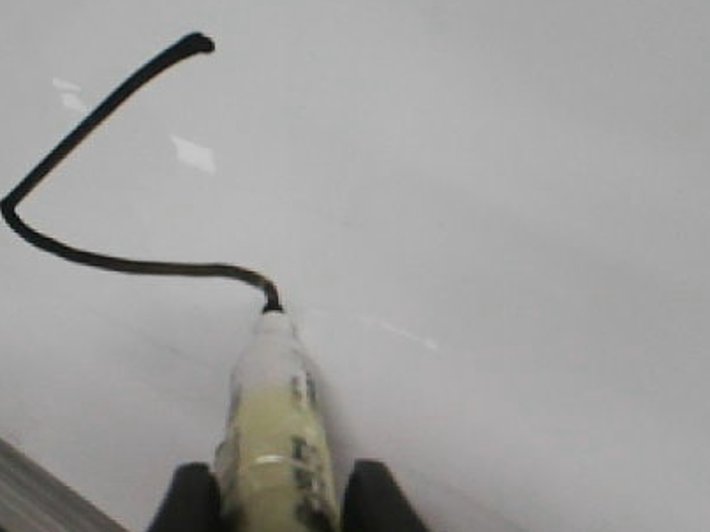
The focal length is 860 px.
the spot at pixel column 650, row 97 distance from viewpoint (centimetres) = 15.2
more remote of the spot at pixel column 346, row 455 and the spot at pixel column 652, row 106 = spot at pixel column 346, row 455
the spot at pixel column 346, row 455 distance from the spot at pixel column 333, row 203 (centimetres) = 5.1
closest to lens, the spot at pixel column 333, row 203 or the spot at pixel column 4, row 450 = spot at pixel column 333, row 203
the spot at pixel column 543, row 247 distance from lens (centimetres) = 16.0
